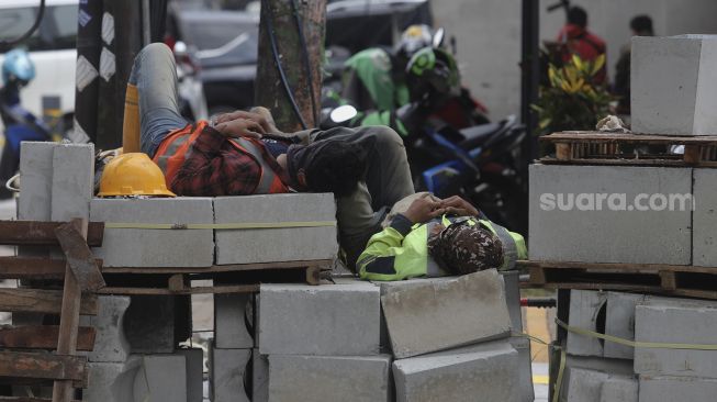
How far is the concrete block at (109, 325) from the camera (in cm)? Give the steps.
Edges: (111, 295), (109, 362)
Physical span ~ 28.3 cm
Span in the image = sqrt((111 - 109)**2 + (362 - 295)**2) = 67 px
Focal length ~ 2530 px
Distance = focal length * physical span / span in the image = 2530 * 28.3 / 67 = 1068.6 cm
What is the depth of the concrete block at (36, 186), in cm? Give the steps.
Edges: (38, 142), (33, 220)
Physical span ~ 33.4 cm
Span in the image = sqrt((38 - 33)**2 + (220 - 142)**2) = 78 px
Distance = focal length * physical span / span in the image = 2530 * 33.4 / 78 = 1083.4 cm
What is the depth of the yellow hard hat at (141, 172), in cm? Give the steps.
Edges: (98, 195), (175, 195)
Physical span ~ 33.6 cm
Span in the image = 175 - 98 = 77 px
Distance = focal length * physical span / span in the image = 2530 * 33.6 / 77 = 1104.0 cm
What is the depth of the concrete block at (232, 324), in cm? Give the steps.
Edges: (234, 293), (234, 348)
Physical span ~ 24.2 cm
Span in the image = 348 - 293 = 55 px
Distance = focal length * physical span / span in the image = 2530 * 24.2 / 55 = 1113.2 cm
